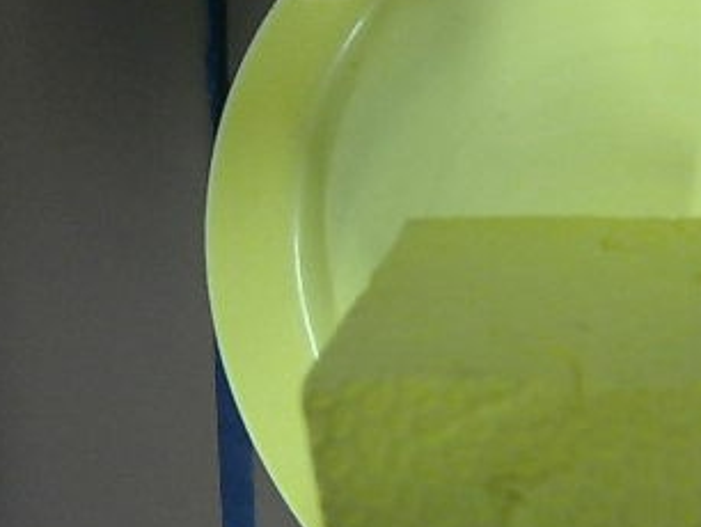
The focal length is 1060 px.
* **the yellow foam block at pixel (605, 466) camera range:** 11.3 cm.
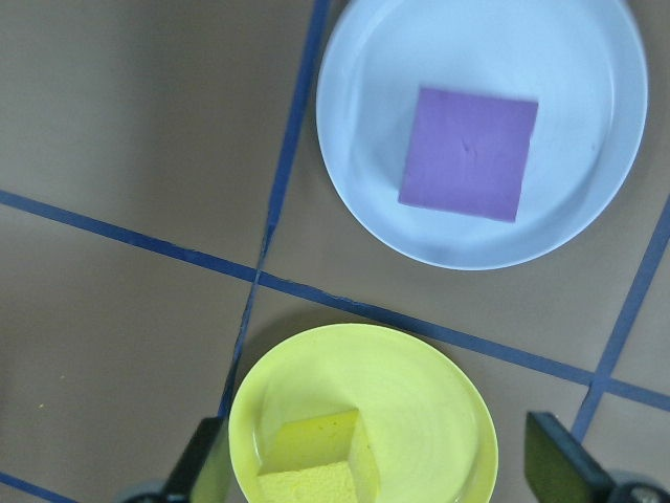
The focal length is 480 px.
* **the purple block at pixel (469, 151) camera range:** 28.4 cm.
